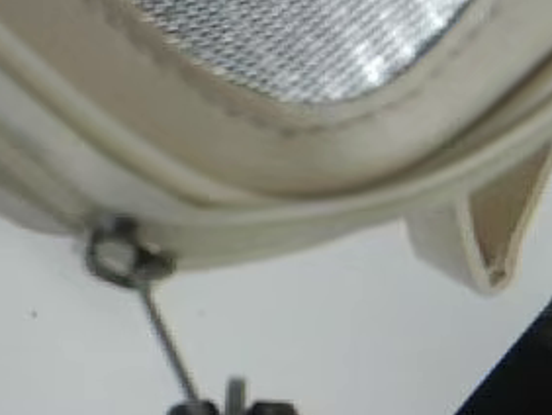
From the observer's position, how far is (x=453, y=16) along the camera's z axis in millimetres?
125

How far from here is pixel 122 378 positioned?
9.91 inches

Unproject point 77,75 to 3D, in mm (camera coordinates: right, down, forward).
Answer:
(-22, -15, 107)

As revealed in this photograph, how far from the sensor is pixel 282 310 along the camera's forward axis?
0.876 feet

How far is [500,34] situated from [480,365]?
179 millimetres

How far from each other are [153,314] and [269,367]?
0.147ft

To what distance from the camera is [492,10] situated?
0.127m

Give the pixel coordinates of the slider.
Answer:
(110, 253)

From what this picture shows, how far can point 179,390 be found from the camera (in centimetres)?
25.8

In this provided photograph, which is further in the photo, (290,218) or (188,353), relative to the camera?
(188,353)

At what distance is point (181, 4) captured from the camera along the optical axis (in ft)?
0.369

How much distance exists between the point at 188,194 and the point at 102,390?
0.151m

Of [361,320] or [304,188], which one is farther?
[361,320]

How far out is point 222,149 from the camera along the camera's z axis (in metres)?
0.115

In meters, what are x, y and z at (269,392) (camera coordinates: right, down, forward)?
(-0.002, 0.051, 0.267)

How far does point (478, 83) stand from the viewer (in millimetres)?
128

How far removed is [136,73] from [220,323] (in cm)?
15.8

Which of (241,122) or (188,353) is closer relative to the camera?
(241,122)
